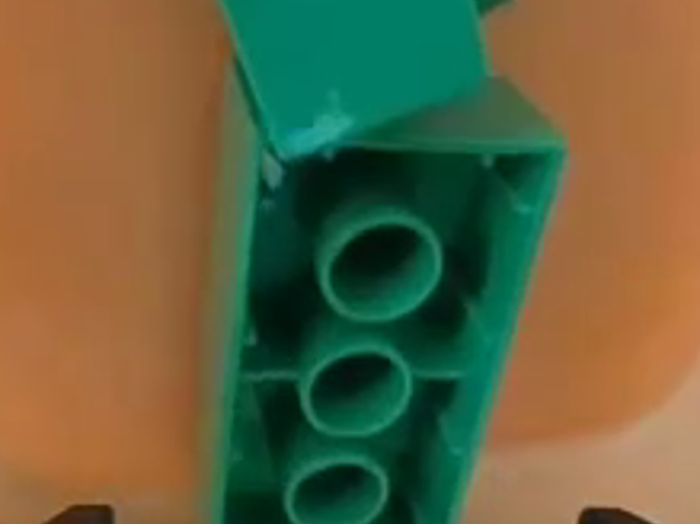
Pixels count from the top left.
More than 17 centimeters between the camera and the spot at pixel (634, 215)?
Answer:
no
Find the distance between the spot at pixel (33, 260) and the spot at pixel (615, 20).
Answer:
around 6.8 centimeters
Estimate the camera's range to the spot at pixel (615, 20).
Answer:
around 11.5 centimeters
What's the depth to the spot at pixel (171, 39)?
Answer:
around 10.4 centimeters
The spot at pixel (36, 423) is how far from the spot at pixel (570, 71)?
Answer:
around 7.3 centimeters
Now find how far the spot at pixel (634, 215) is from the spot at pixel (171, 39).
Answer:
around 5.8 centimeters
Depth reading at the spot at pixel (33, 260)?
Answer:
around 11.4 centimeters
